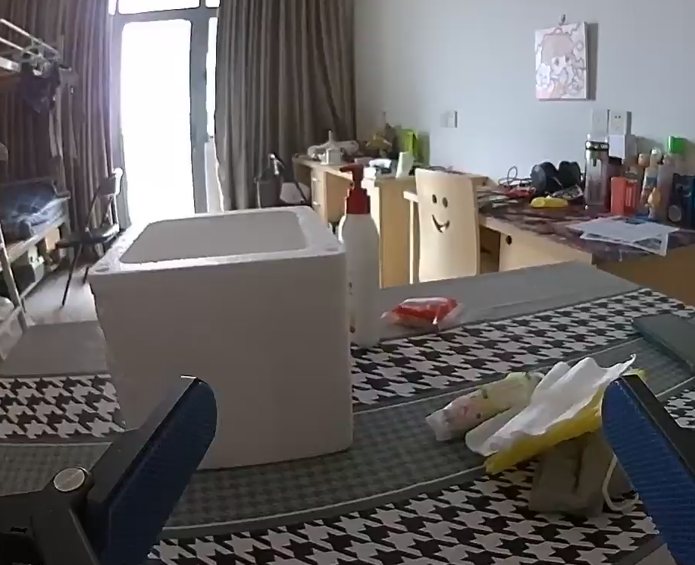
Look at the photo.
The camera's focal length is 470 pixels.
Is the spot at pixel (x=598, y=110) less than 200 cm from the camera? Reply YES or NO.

YES

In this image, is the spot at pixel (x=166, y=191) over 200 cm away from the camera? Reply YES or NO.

YES

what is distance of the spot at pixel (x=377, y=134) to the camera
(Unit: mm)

3037 mm

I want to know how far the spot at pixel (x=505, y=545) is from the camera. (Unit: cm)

24.2 cm

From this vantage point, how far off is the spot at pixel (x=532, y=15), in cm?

157.2 cm

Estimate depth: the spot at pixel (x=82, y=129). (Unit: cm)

310.4 cm

